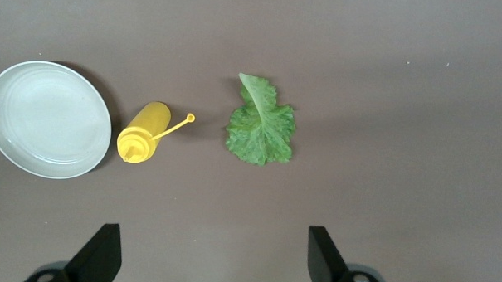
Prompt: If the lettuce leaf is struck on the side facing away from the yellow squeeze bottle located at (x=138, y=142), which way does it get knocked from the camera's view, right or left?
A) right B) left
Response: B) left

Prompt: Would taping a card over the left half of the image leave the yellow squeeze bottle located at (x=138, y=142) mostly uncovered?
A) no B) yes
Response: A) no

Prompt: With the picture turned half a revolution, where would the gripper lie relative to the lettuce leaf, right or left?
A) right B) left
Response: A) right

